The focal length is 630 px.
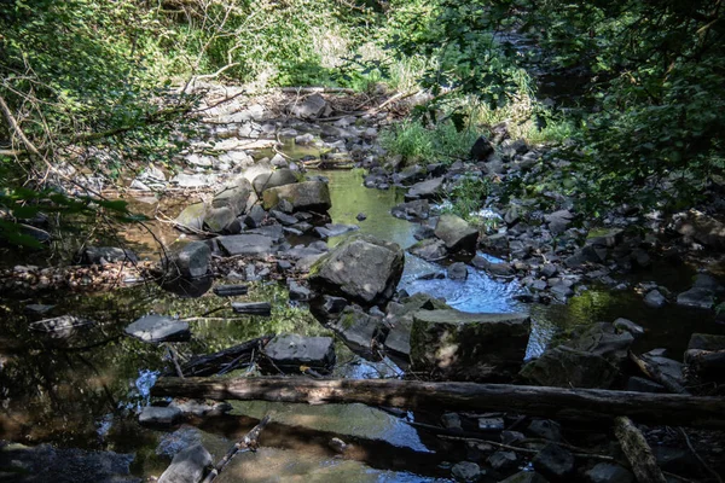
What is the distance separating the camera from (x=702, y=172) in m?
4.03

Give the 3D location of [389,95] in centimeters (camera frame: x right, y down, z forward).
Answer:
(57, -306, 1323)

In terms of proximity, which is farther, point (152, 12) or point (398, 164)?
point (398, 164)

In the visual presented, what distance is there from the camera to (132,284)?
577 cm

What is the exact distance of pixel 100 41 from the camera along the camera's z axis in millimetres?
5395

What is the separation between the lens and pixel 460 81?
10.6 feet

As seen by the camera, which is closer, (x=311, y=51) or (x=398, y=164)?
(x=398, y=164)

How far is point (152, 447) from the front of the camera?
342 cm

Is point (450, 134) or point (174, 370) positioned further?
point (450, 134)

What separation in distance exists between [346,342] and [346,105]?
9361 mm

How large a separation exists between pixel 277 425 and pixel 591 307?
3.08 m

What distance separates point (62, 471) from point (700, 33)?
3928 millimetres

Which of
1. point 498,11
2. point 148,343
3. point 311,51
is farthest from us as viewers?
point 311,51

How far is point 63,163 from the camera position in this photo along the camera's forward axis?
4125 millimetres

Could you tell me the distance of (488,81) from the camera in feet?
10.4

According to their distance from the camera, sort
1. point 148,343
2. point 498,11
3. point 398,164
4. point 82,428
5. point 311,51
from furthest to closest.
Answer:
point 311,51 > point 398,164 > point 148,343 > point 82,428 > point 498,11

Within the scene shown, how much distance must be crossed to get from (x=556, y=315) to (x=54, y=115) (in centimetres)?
409

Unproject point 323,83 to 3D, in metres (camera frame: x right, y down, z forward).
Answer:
(-0.88, -3.53, 14.10)

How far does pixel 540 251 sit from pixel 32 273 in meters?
4.95

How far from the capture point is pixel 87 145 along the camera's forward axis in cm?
420

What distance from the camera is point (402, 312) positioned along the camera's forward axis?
504 centimetres

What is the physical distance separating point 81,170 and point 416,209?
14.9ft

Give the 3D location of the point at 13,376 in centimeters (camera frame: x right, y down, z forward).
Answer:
(-229, 88, 413)
